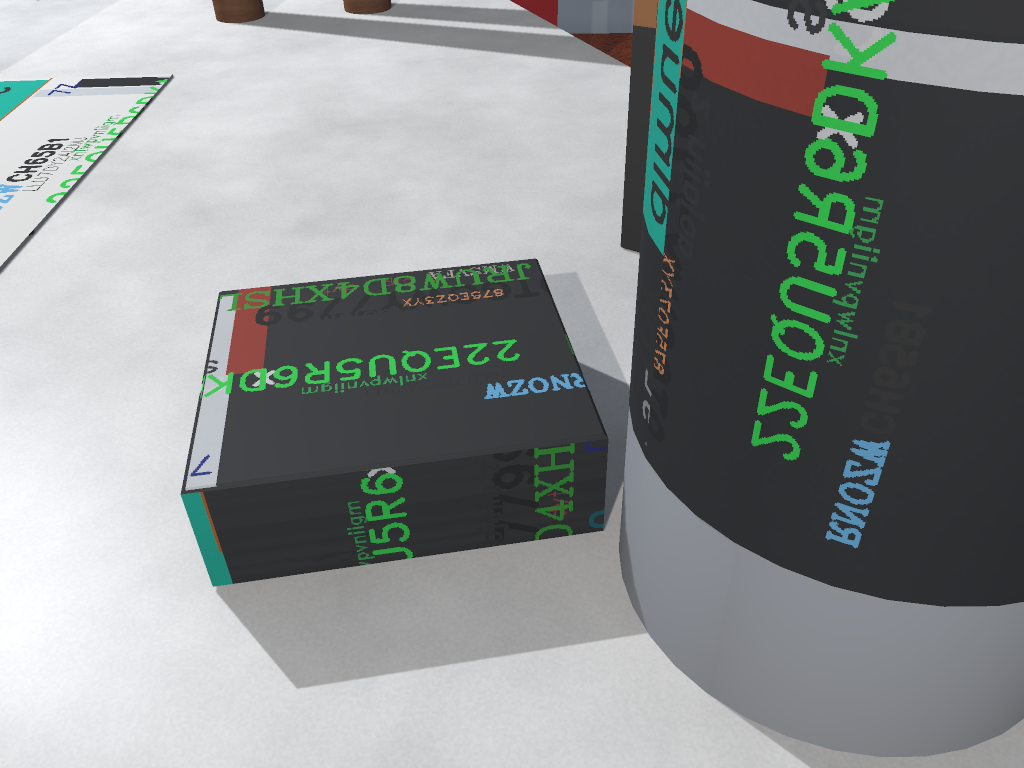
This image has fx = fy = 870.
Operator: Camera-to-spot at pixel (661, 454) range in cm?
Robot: It's roughly 14.5cm from the lens.
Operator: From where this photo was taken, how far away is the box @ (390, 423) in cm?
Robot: I'd say 17.9cm.
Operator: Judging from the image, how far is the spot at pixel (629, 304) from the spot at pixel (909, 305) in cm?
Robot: Approximately 16.8cm.
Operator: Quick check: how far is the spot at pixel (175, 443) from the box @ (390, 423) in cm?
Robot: Around 7.2cm.
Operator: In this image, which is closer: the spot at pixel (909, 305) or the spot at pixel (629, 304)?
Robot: Closer: the spot at pixel (909, 305)
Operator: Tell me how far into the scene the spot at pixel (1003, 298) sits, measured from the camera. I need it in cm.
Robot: It's roughly 9.5cm from the lens.
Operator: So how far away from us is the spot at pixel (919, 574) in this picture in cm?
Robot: Maybe 12.2cm.
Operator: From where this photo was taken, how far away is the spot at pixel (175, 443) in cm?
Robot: It's roughly 22.0cm from the lens.
